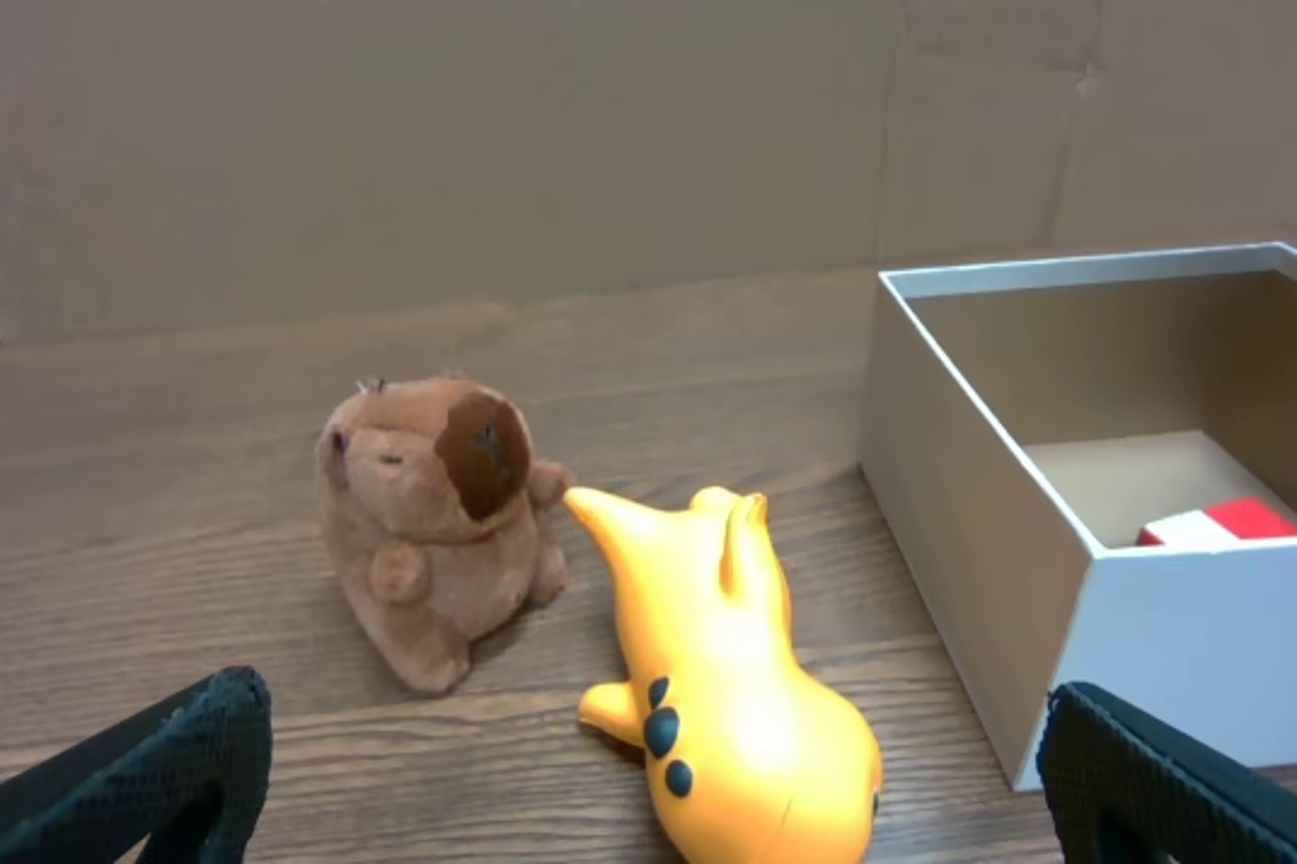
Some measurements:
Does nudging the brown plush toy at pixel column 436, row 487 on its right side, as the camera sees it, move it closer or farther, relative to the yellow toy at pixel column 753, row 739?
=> farther
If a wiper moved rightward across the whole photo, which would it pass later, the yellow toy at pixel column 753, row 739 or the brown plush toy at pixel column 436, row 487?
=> the yellow toy
